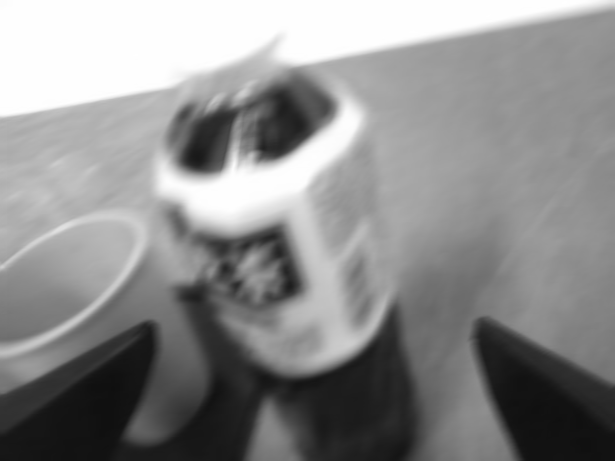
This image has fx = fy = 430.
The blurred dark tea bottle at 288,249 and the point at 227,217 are 2 centimetres apart.
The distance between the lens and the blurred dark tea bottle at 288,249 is 12 centimetres.
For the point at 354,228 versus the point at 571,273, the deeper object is the point at 571,273.
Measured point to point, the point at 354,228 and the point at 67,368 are 8 centimetres apart.
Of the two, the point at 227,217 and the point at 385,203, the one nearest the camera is the point at 227,217.
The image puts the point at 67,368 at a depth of 9 centimetres.
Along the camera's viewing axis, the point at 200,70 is 10 centimetres out.
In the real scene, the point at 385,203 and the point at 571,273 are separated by 14 centimetres, point to point.
